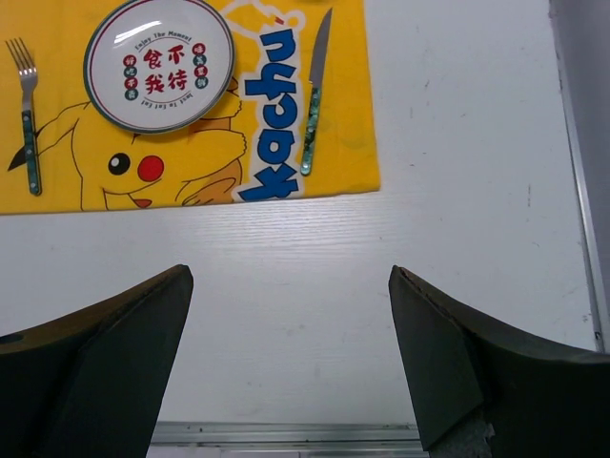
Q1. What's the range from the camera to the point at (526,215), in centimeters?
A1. The camera is 43.6cm from the point at (526,215).

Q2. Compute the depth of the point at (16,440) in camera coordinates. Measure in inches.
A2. Looks like 2.5in.

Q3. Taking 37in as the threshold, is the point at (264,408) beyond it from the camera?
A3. No

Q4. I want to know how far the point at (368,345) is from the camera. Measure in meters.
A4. The depth is 0.425m.

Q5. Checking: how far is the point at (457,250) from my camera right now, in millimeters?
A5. Depth: 435mm.

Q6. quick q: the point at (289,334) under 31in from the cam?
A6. Yes

